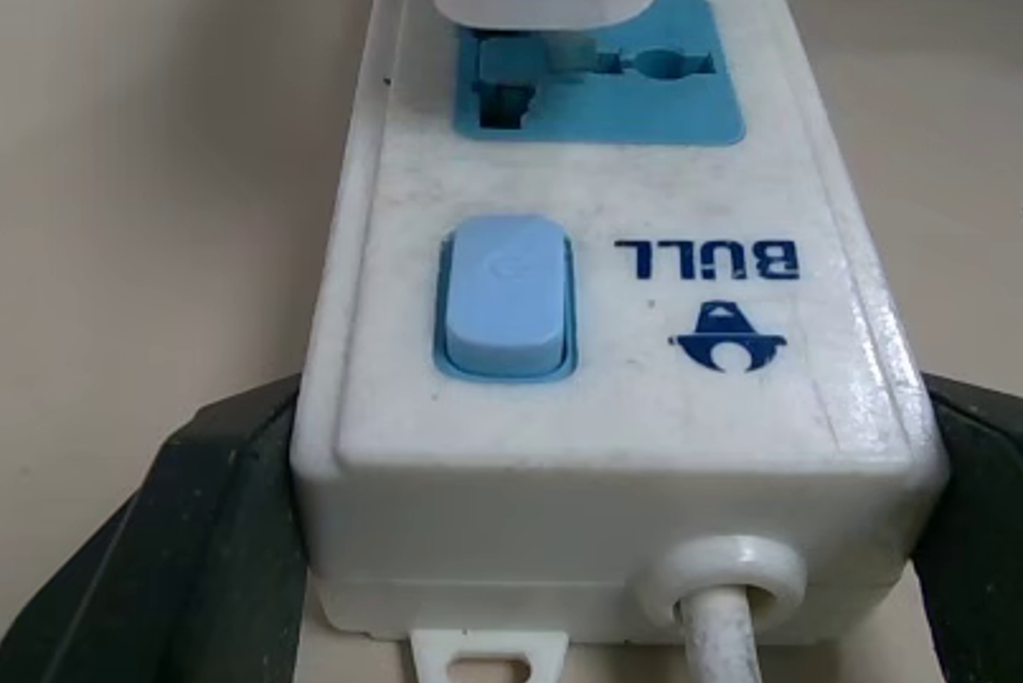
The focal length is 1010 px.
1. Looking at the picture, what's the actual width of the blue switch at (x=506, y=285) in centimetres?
1.1 centimetres.
